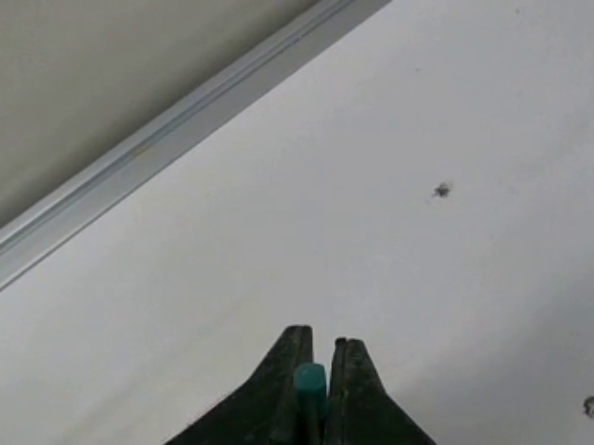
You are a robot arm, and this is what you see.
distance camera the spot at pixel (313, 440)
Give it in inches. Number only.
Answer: 4.4
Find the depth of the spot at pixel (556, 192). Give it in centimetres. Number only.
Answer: 44.0
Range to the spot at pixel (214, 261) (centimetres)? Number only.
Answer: 45.3
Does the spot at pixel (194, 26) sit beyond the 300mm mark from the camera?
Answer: yes
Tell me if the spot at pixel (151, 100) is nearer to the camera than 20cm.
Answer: no
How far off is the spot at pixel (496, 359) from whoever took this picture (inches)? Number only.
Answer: 15.6
